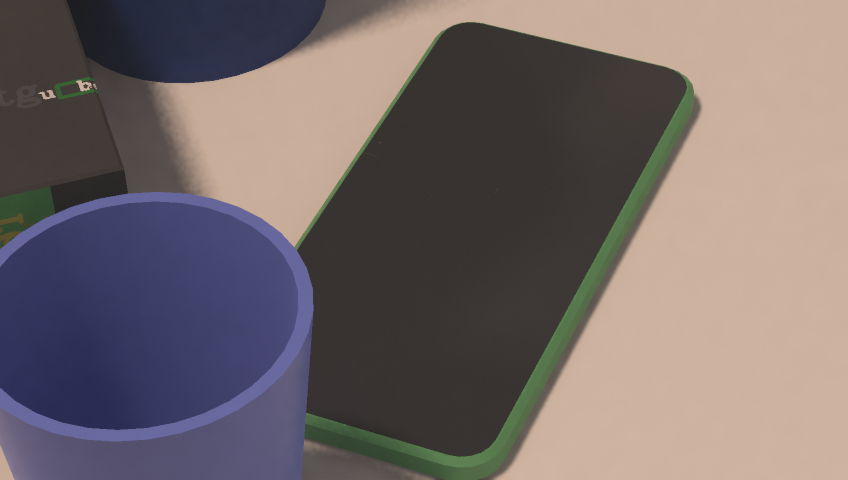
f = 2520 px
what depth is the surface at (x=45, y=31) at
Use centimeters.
Close to 57.5 cm.

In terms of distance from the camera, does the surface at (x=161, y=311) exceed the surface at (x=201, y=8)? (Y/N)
N

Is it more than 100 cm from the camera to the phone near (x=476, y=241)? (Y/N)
N

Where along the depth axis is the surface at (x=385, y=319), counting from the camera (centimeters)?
I'd say 61.6 cm.

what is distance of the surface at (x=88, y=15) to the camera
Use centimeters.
Approximately 69.5 cm.

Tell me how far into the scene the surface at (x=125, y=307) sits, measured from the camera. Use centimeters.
It's 54.2 cm away.

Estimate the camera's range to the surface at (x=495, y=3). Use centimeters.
About 71.9 cm.

